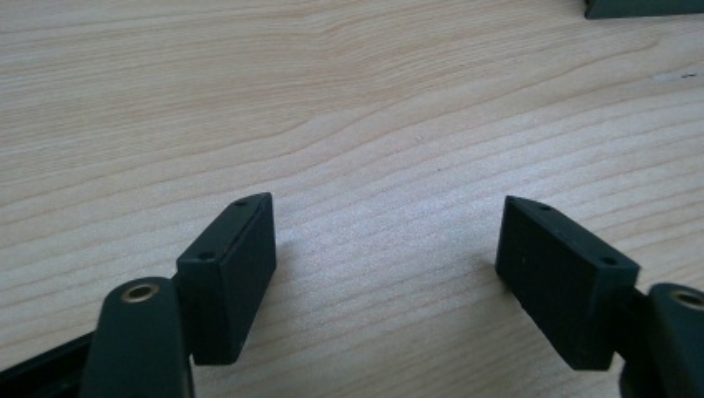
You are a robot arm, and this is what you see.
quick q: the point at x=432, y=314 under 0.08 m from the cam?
nope
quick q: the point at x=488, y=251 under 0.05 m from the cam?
nope
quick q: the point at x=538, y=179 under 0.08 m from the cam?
nope
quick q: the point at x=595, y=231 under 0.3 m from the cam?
yep
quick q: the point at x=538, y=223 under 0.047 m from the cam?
nope
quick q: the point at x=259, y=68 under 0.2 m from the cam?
yep
